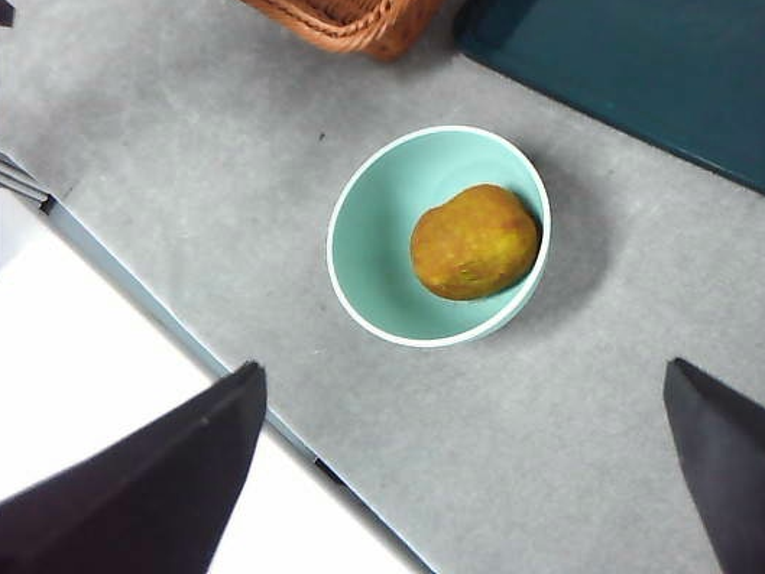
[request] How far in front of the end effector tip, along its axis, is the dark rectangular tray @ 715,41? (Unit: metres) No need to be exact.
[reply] roughly 0.29 m
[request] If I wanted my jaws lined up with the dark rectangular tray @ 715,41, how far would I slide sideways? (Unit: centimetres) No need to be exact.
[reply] right 14 cm
